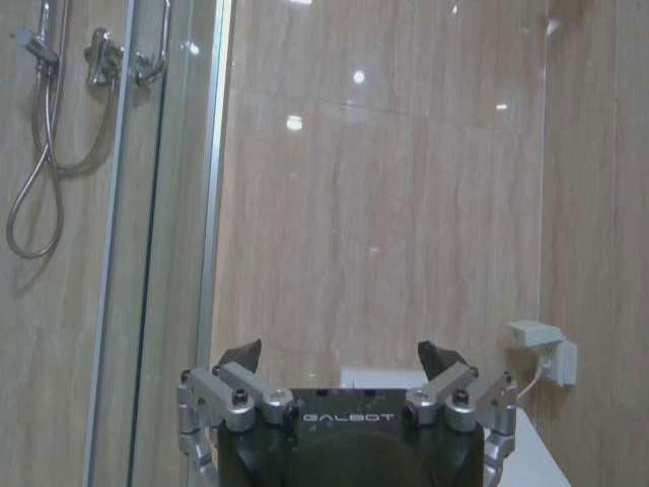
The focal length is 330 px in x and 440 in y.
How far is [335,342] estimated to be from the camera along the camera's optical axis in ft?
3.310

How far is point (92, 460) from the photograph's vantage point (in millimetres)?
540

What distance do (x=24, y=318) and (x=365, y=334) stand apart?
3.165 feet

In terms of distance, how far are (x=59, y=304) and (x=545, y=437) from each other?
1.486m

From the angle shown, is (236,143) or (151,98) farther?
(236,143)

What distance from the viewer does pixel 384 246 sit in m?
1.041

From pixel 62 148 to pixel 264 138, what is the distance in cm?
57.3

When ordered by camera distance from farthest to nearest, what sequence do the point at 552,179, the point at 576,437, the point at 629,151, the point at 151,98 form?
the point at 552,179, the point at 576,437, the point at 629,151, the point at 151,98

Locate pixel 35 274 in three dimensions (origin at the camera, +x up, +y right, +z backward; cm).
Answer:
(-4.7, -81.2, -92.7)

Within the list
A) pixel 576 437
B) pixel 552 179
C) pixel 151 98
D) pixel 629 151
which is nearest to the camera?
pixel 151 98

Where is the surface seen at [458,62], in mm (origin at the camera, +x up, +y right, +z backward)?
(474, 444, -1094)

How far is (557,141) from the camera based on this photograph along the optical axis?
1062 mm

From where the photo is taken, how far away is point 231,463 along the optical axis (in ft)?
0.410

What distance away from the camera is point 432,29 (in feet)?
3.568

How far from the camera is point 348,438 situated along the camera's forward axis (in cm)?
12.1

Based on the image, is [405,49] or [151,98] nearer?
[151,98]

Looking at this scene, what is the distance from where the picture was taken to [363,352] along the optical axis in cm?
101.6

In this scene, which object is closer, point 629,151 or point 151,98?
point 151,98

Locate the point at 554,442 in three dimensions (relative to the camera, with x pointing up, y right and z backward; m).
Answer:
(-0.449, 0.717, -1.030)

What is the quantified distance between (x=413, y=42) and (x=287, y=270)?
0.694 m

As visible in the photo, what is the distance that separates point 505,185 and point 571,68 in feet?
1.058

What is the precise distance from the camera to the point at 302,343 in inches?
39.28

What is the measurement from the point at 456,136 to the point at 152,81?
2.922ft
